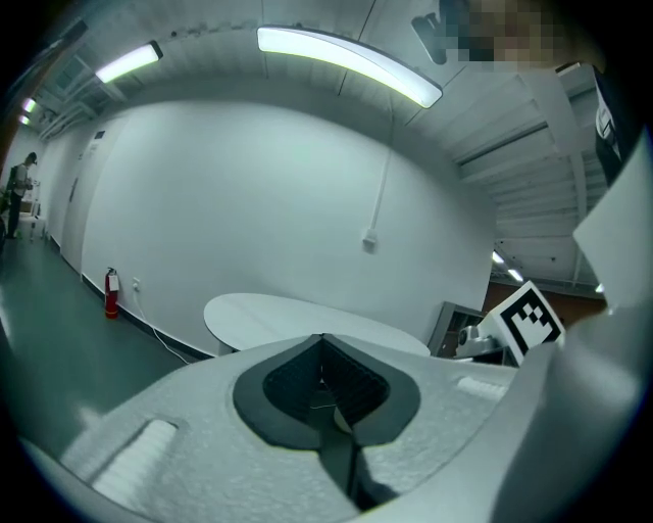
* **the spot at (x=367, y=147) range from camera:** 1.08 metres
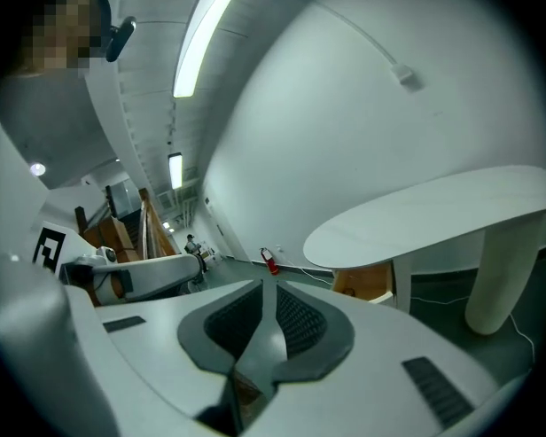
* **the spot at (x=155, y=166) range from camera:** 1.84 metres
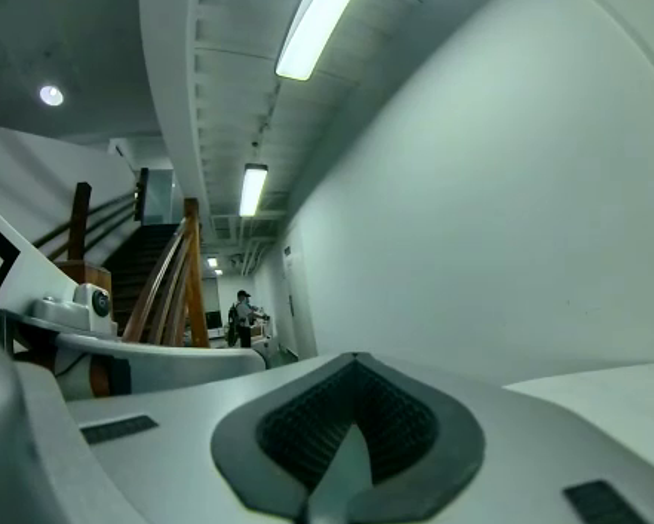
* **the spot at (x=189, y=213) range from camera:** 2.33 metres
